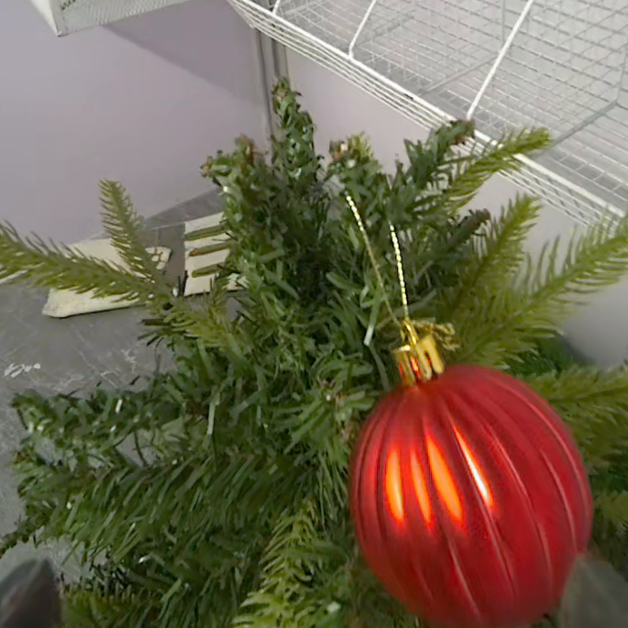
Before I do anything, I need to know how wide the ribbed red ornament is. [cm] Round it. Answer: 5
distance from camera to the ribbed red ornament in cm? Round it. Answer: 13
